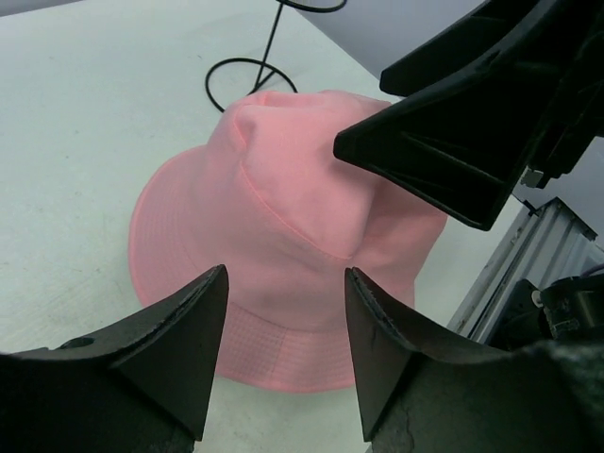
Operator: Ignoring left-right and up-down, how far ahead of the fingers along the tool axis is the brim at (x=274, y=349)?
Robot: 19 mm
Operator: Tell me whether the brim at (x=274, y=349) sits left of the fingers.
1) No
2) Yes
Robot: 2)
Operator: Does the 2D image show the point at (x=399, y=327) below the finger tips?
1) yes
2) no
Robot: 1)
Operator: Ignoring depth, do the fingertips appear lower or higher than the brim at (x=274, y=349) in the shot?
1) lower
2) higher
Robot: 2)
